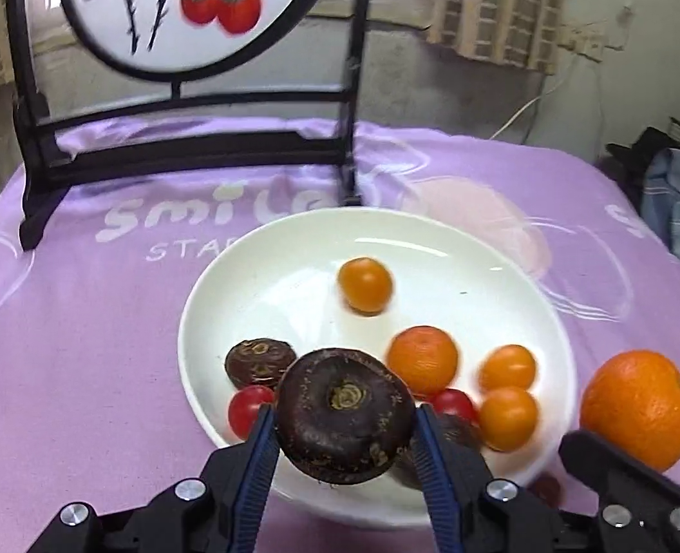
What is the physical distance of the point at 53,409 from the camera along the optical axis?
198mm

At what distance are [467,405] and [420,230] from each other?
17.2 cm

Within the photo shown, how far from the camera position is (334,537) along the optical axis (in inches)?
6.69

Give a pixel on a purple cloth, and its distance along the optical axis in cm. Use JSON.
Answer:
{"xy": [29, 410], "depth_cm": 19.3}

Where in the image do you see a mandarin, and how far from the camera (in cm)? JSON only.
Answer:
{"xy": [423, 359], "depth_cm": 21.4}

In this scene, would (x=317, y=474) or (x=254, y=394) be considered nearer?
(x=317, y=474)

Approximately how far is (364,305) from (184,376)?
13.0cm

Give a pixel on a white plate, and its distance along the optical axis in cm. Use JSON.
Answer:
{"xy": [286, 255], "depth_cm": 30.9}

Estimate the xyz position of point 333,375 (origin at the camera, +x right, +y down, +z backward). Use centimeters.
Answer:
(-0.2, 2.9, -11.2)

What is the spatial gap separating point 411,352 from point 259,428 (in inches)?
5.25

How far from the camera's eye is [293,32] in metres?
0.834

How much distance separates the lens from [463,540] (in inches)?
2.43

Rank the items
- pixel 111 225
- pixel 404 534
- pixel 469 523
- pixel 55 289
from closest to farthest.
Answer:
1. pixel 469 523
2. pixel 404 534
3. pixel 55 289
4. pixel 111 225

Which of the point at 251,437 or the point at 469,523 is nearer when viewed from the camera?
the point at 469,523

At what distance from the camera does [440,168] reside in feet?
1.489

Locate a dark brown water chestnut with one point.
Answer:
(346, 414)

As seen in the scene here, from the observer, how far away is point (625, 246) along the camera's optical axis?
0.387m

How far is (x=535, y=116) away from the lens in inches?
39.58

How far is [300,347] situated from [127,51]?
0.333m

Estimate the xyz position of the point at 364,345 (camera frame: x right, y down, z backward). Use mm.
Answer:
(17, 46, -263)

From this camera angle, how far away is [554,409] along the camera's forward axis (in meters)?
0.206
